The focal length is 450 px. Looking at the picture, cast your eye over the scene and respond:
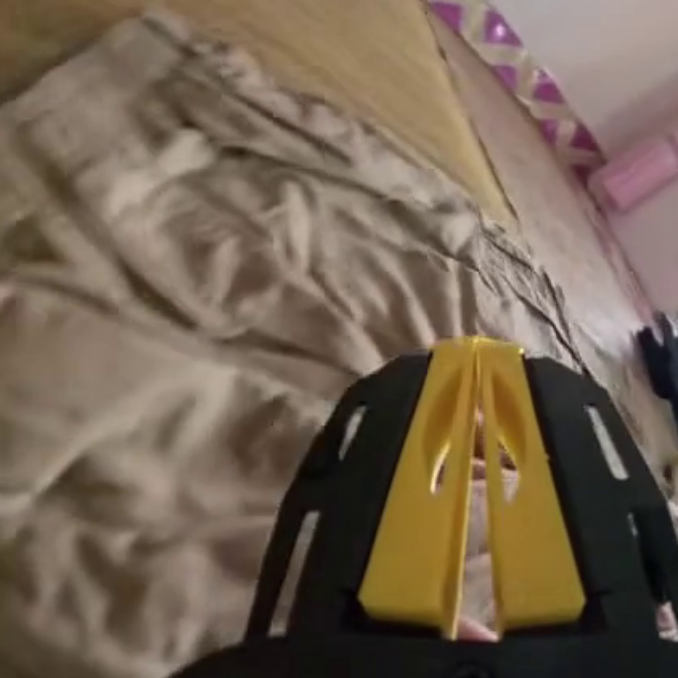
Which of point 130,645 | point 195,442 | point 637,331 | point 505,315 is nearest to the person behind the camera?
point 130,645

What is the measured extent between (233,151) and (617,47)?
8.348 ft

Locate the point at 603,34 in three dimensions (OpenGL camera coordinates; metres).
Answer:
(1.250, 1.623, -1.762)

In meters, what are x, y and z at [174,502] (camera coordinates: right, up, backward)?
(-0.082, -0.075, -0.210)

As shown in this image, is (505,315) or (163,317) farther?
(505,315)

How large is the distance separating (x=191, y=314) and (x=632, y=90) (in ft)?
9.377

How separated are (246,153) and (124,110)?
96mm

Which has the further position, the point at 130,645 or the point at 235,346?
the point at 235,346

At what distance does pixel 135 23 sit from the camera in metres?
0.307

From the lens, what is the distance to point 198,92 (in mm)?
320

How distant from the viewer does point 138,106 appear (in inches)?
11.03

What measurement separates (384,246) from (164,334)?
21.9cm

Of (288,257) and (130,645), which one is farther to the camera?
(288,257)

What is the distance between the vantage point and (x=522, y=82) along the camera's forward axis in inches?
81.12

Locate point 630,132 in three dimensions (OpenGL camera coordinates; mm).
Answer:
(1752, 1344, -2270)

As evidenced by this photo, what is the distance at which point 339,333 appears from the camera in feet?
1.011

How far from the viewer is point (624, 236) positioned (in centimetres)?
232.8

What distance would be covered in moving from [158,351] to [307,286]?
113 mm

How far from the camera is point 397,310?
0.363 m

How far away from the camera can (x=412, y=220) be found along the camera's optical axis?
0.434 m

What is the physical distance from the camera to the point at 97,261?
0.220 metres

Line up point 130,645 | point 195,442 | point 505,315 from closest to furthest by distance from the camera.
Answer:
point 130,645, point 195,442, point 505,315

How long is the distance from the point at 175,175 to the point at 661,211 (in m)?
2.813
